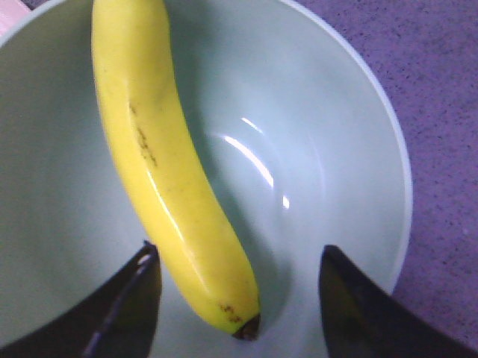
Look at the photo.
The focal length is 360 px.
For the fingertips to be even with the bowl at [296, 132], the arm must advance 119 millimeters.
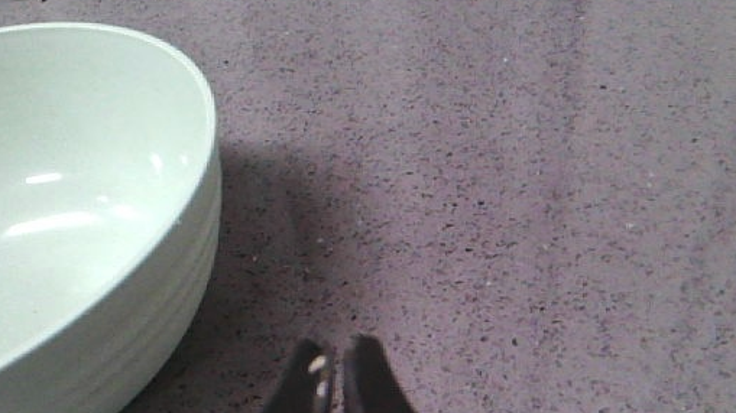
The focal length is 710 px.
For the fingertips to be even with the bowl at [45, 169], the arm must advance 214 millimeters.
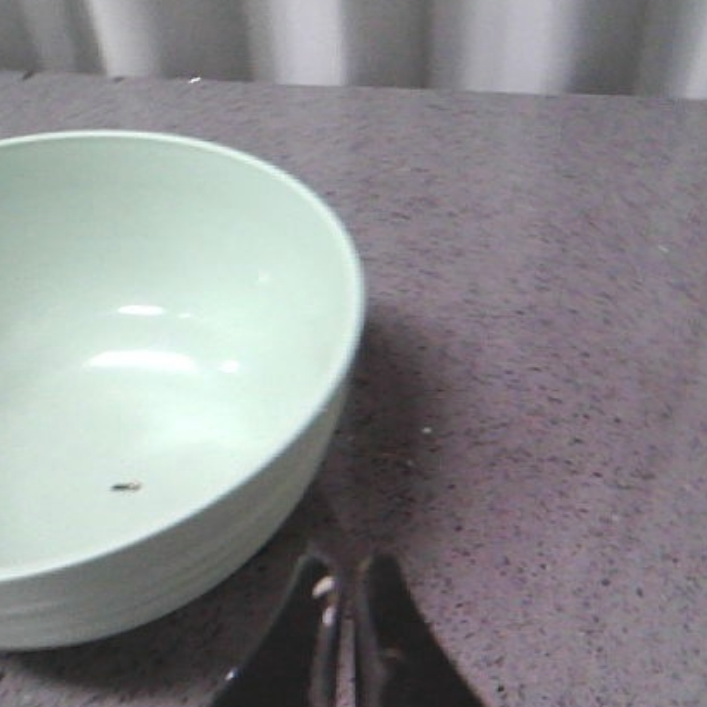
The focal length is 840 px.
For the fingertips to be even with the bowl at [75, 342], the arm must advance 226 millimeters.
